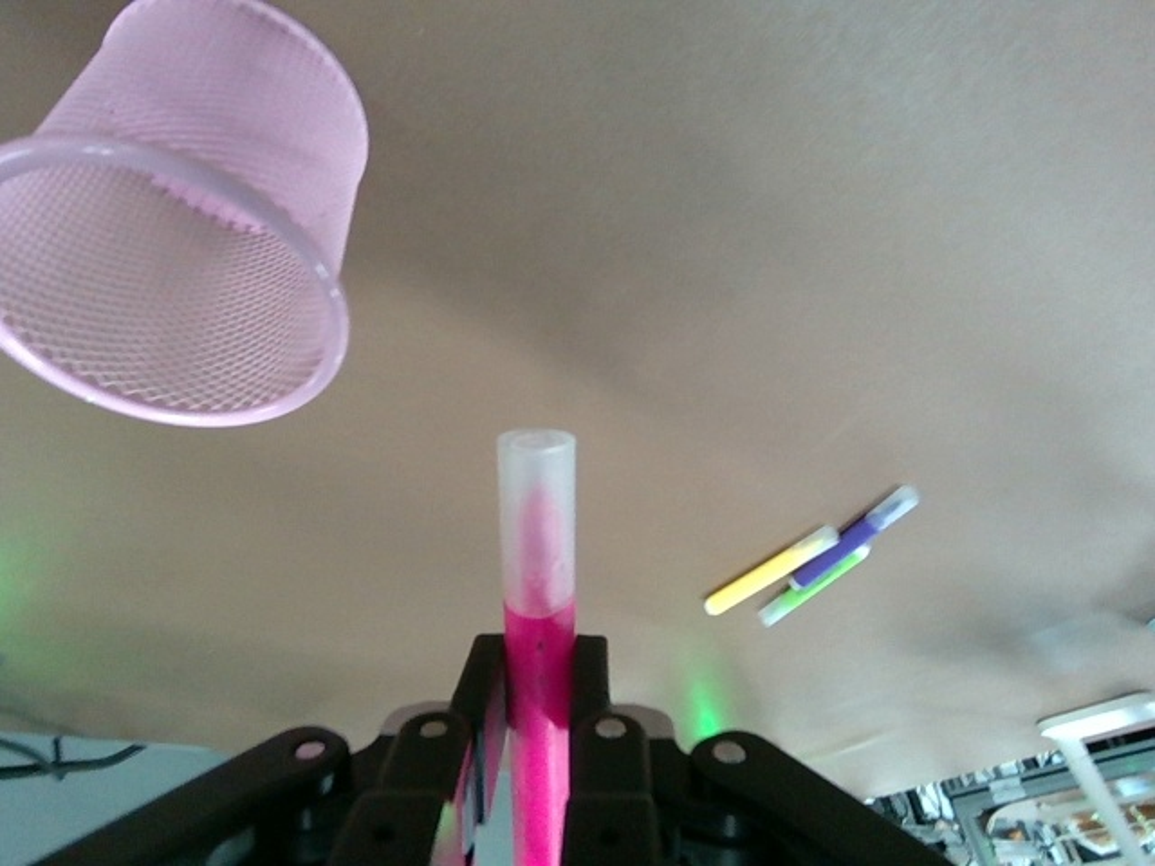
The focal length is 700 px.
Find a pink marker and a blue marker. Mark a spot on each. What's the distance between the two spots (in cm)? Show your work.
Pink marker: at (535, 459), depth ≈ 13.1 cm
Blue marker: at (885, 515), depth ≈ 48.8 cm
Difference in the image plane ≈ 22.6 cm
Depth difference = 48.8 - 13.1 = 35.7 cm
Straight-line distance = √(difference in the image plane² + depth difference²) = √(22.6² + 35.7²) = 42.3 cm
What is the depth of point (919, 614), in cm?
66.7
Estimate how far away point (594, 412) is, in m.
0.375
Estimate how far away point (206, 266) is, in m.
0.244
